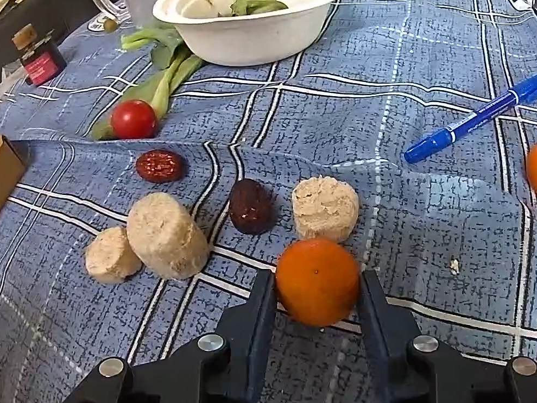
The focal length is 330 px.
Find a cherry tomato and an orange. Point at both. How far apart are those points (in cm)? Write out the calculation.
Cherry tomato: pixel (132, 120), depth ≈ 19.0 cm
Orange: pixel (316, 274), depth ≈ 10.8 cm
Offset in the image plane ≈ 13.9 cm
Depth offset = 19.0 − 10.8 = 8.2 cm
Distance = √(offset in the image plane² + depth offset²) = √(13.9² + 8.2²) = 16.1 cm
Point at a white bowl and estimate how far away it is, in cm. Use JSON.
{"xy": [256, 39], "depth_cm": 20.3}
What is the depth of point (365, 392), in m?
0.10
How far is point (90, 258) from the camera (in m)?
0.13
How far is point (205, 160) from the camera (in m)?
0.17
